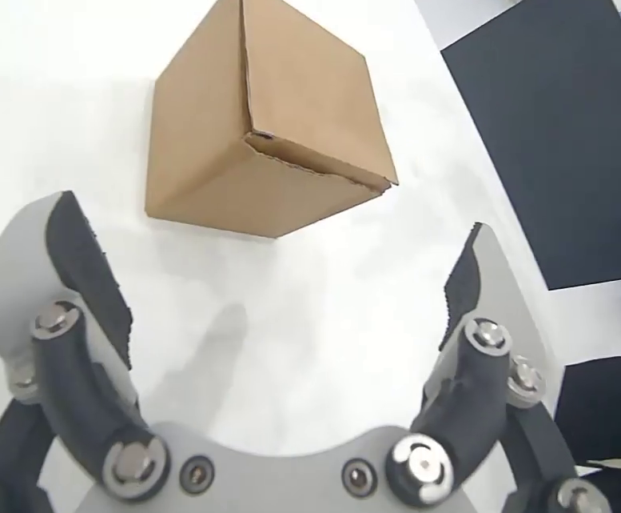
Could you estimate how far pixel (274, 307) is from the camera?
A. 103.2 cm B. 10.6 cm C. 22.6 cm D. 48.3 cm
C
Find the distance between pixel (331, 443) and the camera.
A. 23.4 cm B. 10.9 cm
A
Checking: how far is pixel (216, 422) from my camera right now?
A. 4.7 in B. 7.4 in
B
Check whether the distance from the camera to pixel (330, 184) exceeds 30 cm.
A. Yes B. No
B
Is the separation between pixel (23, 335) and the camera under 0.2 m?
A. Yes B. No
A
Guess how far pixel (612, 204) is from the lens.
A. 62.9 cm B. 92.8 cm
B
